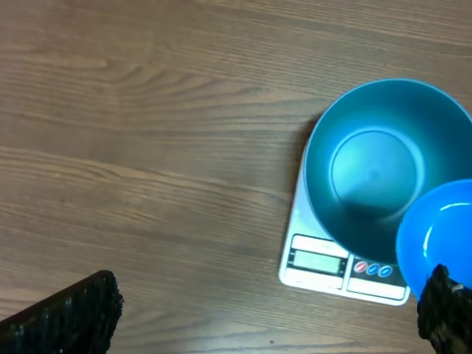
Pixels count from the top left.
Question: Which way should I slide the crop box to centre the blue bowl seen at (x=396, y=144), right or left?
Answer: right

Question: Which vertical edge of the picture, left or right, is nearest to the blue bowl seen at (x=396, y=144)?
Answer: right

